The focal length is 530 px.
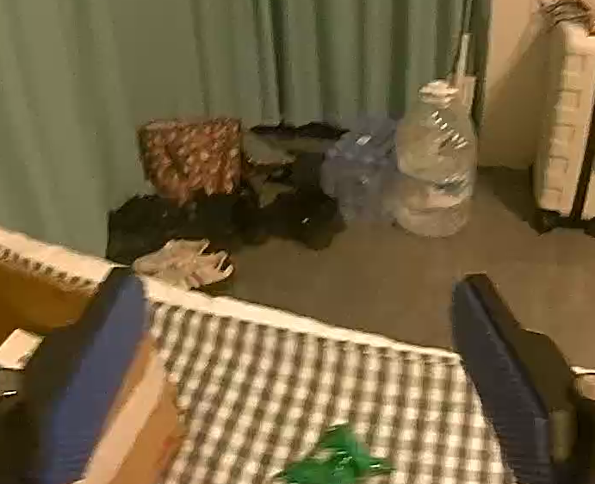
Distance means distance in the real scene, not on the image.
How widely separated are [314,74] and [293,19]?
24.7 cm

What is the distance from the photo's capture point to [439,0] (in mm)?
1720

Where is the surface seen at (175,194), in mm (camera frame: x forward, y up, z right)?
(1716, 150, -402)

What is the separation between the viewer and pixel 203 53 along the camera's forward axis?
1774mm

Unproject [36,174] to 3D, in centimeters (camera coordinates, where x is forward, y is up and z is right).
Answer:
(112.9, 13.6, -60.8)

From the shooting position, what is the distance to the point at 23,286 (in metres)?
0.368

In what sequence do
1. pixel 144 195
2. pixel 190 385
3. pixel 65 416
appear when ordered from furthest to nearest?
pixel 144 195 > pixel 190 385 > pixel 65 416

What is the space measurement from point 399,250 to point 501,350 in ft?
4.886

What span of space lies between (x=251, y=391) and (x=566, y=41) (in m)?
1.293

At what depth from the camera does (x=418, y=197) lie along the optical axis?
1.526m

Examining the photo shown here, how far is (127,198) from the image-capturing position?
1593mm

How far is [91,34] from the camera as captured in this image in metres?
1.239

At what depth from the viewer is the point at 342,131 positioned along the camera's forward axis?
216.6 cm

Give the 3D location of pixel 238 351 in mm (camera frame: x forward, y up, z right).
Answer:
(473, -100, -52)

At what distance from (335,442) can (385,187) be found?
1.263 meters

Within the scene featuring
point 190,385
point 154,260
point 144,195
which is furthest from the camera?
point 144,195

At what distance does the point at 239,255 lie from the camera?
1.551 meters

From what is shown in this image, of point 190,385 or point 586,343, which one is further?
point 586,343

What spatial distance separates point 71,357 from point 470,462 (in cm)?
36.9

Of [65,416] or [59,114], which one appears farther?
[59,114]

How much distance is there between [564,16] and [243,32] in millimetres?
1180

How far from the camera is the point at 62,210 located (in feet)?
4.121

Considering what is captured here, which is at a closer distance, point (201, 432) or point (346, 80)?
point (201, 432)
